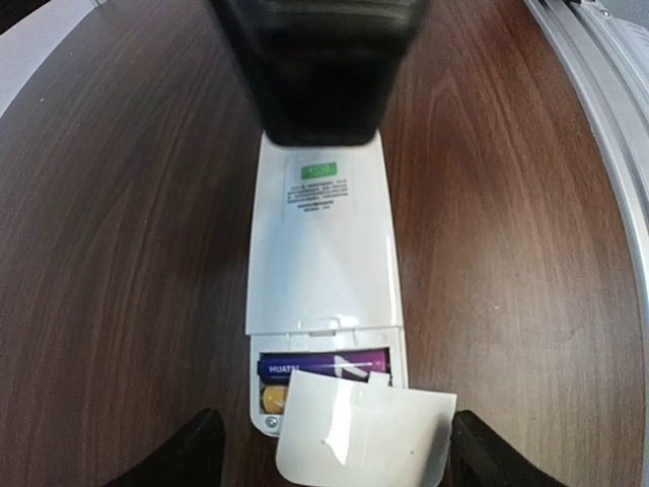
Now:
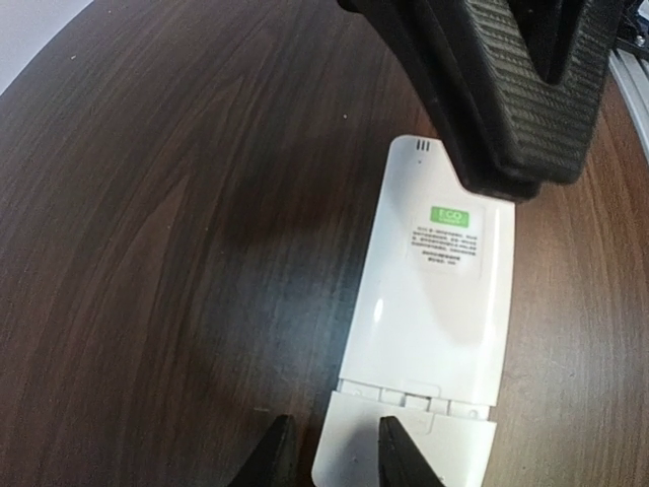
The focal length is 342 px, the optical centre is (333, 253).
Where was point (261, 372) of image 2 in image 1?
[188, 334]
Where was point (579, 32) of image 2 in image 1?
out of view
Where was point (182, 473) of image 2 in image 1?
[132, 435]
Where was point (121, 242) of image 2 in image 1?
[82, 246]
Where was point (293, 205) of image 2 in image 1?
[213, 188]
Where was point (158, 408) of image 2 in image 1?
[112, 379]
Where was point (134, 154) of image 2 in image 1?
[92, 173]
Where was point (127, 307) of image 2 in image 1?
[88, 298]
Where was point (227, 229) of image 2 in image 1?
[161, 219]
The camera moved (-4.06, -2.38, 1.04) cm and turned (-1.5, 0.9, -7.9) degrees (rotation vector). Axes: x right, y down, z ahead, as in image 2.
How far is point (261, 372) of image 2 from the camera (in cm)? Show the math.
Match in image 1: (188, 334)
Lens distortion: too large to triangulate
Depth ~ 12.4 cm
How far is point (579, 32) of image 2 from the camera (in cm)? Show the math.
Match in image 1: out of view, so can't triangulate
Depth ~ 3.9 cm
